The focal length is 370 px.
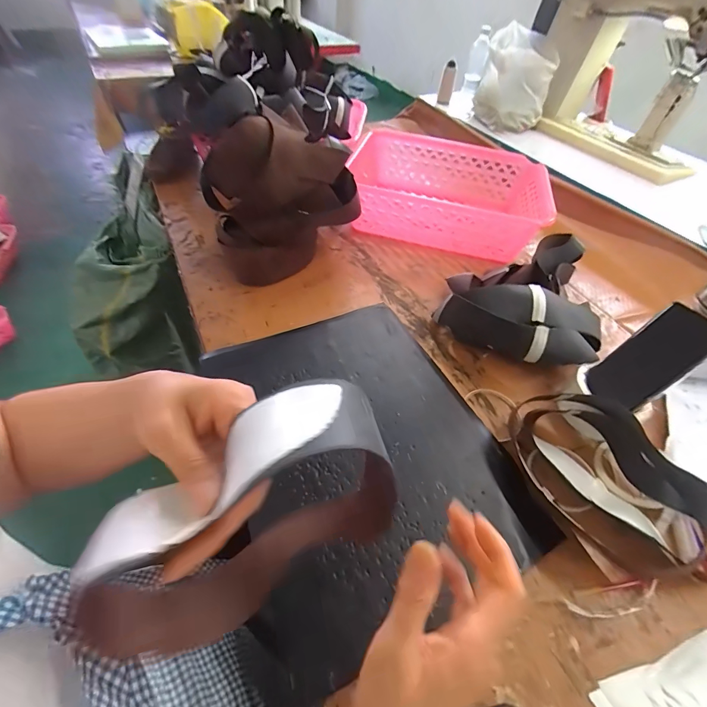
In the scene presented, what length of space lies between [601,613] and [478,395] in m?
0.27

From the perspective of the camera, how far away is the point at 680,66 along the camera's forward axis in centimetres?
90.2

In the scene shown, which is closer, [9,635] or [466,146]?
[9,635]

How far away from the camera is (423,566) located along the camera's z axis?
21.2 cm

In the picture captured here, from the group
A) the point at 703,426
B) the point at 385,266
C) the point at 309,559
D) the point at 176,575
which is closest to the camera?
the point at 176,575

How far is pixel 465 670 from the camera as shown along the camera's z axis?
19.9 cm

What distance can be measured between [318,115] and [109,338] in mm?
732

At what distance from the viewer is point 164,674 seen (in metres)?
0.33

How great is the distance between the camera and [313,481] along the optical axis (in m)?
0.42

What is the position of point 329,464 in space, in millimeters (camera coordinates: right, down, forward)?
(-29, 132, 437)

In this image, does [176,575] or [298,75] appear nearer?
[176,575]

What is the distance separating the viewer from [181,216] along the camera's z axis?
78.5cm

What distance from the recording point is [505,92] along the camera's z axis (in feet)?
3.54

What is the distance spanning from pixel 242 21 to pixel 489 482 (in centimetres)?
106.2

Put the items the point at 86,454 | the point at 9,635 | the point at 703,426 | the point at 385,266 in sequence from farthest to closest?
the point at 385,266 > the point at 703,426 > the point at 86,454 > the point at 9,635

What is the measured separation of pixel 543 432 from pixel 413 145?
75.3 cm

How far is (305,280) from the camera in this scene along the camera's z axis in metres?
0.68

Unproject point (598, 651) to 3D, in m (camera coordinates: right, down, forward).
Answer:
(0.236, 0.287, 0.354)

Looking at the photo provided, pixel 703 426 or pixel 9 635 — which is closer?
pixel 9 635

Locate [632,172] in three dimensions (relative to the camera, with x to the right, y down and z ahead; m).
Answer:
(0.733, -0.476, 0.968)

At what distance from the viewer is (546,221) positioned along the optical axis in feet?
2.21

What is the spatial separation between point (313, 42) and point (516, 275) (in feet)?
2.64

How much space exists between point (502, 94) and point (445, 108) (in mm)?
207
